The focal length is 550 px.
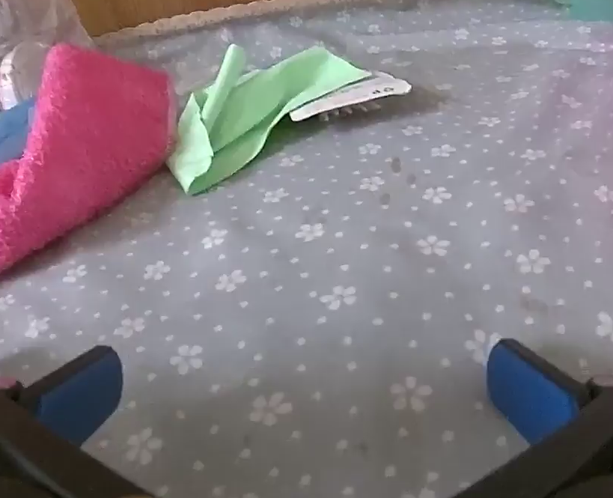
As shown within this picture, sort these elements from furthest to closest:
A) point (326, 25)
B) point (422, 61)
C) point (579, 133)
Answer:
point (326, 25)
point (422, 61)
point (579, 133)

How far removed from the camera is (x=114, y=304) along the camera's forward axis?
199mm

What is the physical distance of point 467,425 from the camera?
0.425ft

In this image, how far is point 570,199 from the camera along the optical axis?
0.634 feet

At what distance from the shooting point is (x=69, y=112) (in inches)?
10.10

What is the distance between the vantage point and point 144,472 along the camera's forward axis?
136 millimetres

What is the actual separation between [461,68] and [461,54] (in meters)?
0.036

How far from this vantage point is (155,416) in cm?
15.1

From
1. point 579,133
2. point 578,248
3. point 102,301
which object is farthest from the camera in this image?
point 579,133

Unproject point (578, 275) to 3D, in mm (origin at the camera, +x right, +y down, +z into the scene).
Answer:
(85, 9, 161)

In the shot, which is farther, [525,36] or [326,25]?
[326,25]

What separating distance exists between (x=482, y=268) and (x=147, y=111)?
0.200 m

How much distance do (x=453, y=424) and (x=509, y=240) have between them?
0.076 meters

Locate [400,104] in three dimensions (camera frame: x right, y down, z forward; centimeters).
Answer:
(5.3, -8.1, 30.5)

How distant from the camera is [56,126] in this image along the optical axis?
249 mm

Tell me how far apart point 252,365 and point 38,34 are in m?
0.412

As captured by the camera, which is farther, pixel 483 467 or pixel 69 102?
pixel 69 102

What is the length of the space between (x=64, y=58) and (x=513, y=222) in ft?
0.793

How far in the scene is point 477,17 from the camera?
16.77 inches

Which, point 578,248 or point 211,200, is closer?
point 578,248

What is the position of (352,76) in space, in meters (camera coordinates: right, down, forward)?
(0.027, -0.100, 0.313)

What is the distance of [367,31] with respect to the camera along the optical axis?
0.455 metres

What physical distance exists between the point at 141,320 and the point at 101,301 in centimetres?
2.5
